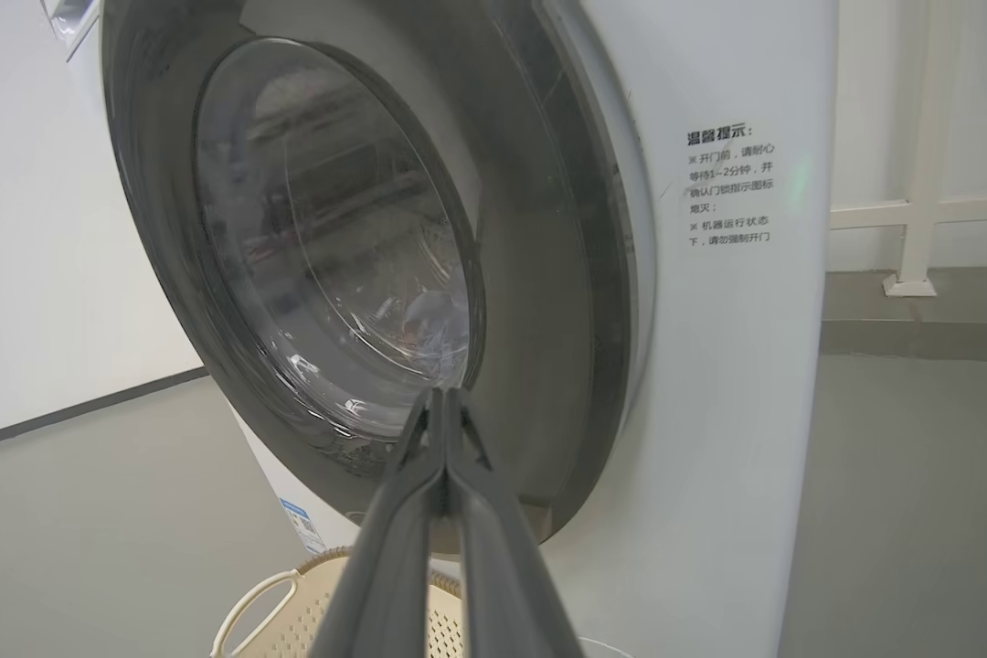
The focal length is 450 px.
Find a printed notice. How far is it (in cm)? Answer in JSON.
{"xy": [729, 184], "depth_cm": 15.8}
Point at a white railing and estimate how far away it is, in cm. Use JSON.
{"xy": [920, 211], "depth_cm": 67.8}
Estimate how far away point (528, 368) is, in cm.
20.6
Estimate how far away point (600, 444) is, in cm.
20.2
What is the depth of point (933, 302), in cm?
70.0
